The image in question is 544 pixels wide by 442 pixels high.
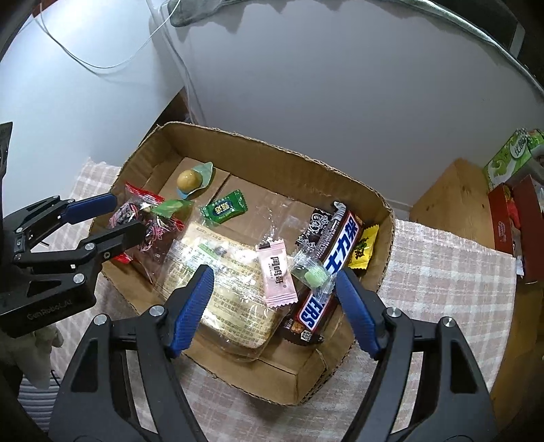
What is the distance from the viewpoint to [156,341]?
0.055 meters

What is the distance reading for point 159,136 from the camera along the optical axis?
0.672 ft

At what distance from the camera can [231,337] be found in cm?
13.4

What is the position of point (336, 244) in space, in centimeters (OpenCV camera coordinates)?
(4.8, 2.2, 15.2)

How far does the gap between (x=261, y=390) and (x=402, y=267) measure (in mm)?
166

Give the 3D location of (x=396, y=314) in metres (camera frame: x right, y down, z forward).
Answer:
(0.051, 0.041, 0.068)

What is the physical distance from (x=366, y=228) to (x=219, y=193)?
153 millimetres

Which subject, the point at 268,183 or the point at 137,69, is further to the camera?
the point at 137,69

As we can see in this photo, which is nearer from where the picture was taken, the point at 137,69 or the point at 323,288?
the point at 323,288

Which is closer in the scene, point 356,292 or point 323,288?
point 356,292

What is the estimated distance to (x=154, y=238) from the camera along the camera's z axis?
0.173 meters

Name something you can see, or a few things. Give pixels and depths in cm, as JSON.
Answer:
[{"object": "cardboard box", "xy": [386, 218], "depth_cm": 14.4}]

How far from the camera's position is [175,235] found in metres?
0.178

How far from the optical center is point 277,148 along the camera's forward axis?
0.541 feet

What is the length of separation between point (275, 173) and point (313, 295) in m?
0.112

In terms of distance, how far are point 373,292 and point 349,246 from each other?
0.235 ft

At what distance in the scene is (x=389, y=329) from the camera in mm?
64

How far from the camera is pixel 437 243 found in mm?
176
